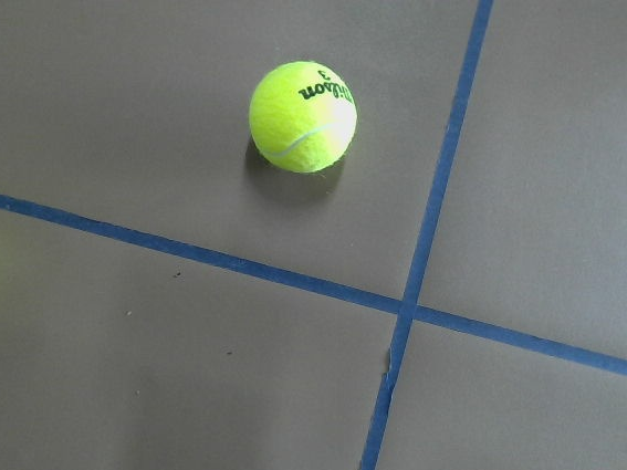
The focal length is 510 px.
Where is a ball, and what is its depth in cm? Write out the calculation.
Position in the image: (302, 107)
Edges: (295, 170), (310, 62)
Span in the image = sqrt((310 - 295)^2 + (170 - 62)^2) = 109 px
Real span ≈ 6.5 cm
Distance = focal length * real span / span in the image = 510 * 6.5 / 109 = 30.4 cm
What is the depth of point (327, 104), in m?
0.30
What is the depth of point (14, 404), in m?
0.35
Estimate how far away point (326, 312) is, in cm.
35.1
